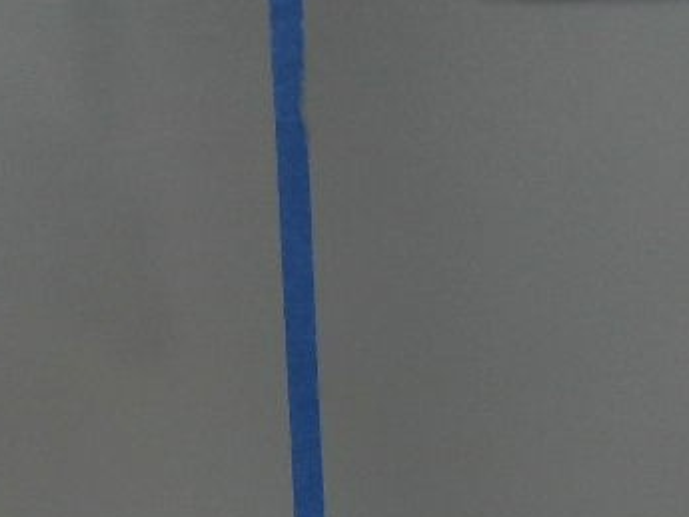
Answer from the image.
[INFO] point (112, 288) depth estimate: 0.292 metres
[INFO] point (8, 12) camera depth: 0.282 metres
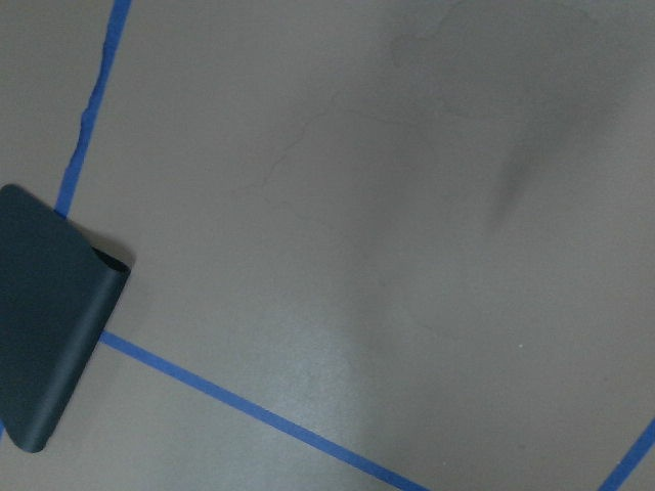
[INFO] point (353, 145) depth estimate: 0.280 metres
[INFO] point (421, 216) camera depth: 0.284 metres
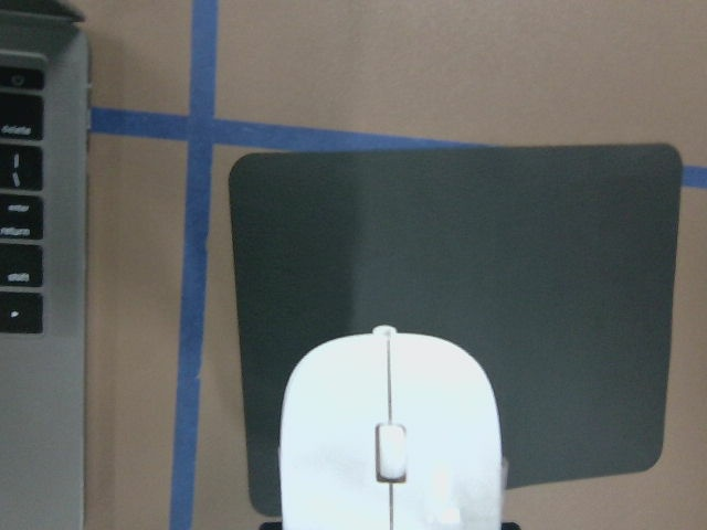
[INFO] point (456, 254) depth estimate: 0.234 metres
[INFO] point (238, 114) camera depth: 0.212 metres
